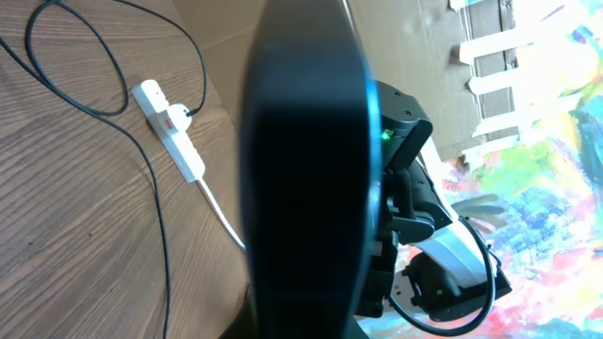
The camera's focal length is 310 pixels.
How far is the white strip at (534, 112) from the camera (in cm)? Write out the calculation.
Actual size ≈ 32.1 cm
Edges: (476, 130), (578, 100)
Size in the image = √((578 - 476)² + (130 - 100)²) = 106 px
Depth = focal length × actual size / size in the image = 310 × 32.1 / 106 = 93.9 cm
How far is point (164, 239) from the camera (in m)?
0.495
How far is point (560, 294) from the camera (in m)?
1.282
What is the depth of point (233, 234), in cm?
71.6
